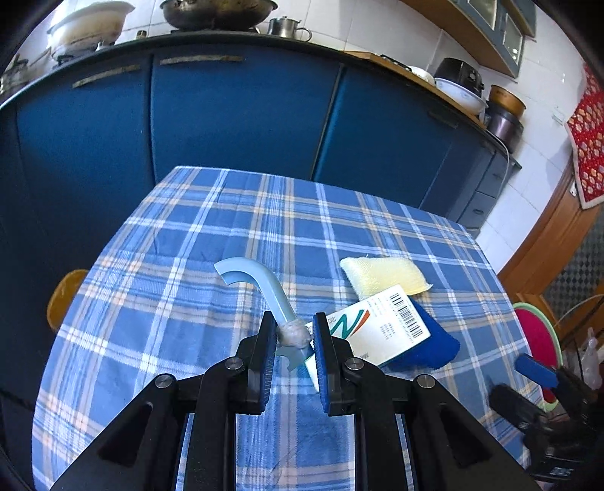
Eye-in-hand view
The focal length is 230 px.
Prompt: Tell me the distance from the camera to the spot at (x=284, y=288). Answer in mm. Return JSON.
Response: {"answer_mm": 193}

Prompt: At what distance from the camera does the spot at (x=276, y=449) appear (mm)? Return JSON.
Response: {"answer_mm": 104}

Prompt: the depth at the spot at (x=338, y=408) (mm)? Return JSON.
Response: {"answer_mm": 61}

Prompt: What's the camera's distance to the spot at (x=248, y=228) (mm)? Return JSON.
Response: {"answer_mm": 237}

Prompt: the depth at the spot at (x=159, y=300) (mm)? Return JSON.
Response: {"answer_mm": 158}

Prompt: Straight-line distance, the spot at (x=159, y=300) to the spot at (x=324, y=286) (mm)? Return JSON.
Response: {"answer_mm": 140}

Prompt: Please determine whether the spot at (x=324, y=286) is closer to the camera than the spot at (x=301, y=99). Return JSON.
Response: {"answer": true}

